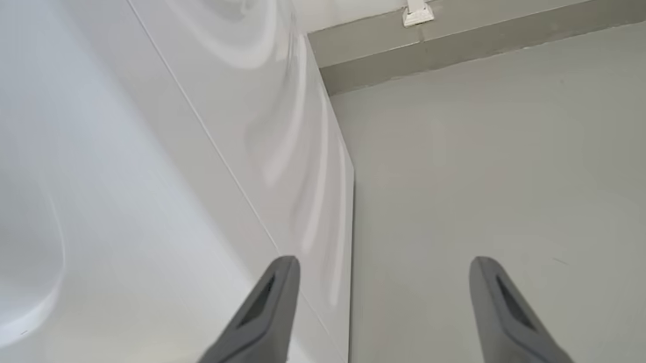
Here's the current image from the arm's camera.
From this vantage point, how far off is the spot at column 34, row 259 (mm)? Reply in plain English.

The depth is 342 millimeters.

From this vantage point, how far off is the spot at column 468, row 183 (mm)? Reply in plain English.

The depth is 656 millimeters.

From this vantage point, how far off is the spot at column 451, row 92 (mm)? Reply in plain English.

The depth is 866 millimeters.

